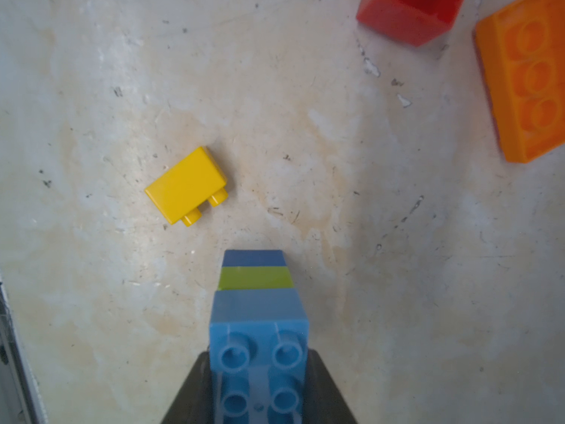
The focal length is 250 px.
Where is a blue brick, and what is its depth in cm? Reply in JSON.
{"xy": [259, 319], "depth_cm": 8.0}
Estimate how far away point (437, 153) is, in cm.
12.8
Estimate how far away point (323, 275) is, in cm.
14.1
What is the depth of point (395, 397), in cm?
16.4
